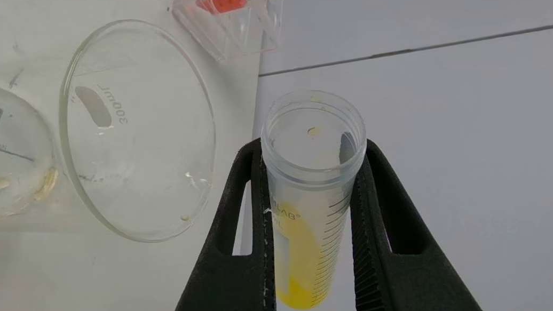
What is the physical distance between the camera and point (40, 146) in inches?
7.38

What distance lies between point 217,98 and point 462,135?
10.11 inches

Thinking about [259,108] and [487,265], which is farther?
[259,108]

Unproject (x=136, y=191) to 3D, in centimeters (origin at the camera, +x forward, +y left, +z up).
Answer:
(25.3, 10.2, -2.7)

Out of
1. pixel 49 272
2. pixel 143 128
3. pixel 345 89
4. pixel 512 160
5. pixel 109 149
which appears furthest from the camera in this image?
pixel 345 89

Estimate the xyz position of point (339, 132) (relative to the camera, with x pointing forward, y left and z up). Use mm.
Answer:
(116, -21, 8)

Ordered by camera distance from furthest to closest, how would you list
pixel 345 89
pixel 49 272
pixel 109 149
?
pixel 345 89 → pixel 109 149 → pixel 49 272

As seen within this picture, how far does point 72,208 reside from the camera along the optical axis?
0.206 m

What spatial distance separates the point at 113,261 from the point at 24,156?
89mm

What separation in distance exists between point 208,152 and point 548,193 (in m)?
0.316

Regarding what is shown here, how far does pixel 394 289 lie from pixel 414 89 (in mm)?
355

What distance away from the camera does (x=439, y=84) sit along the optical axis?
0.379 meters

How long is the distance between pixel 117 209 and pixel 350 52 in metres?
0.329

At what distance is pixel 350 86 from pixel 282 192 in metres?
0.334

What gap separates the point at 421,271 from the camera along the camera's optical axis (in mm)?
77

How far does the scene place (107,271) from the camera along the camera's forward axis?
225 millimetres

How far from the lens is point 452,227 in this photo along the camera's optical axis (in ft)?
1.072

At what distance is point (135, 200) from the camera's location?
0.823 ft

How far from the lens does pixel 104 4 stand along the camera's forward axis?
24.0 centimetres

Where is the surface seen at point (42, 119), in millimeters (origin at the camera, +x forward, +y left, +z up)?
(189, 127, 19)

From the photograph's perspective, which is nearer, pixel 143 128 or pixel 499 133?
pixel 143 128

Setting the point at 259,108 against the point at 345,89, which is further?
the point at 259,108

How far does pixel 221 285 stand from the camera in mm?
76
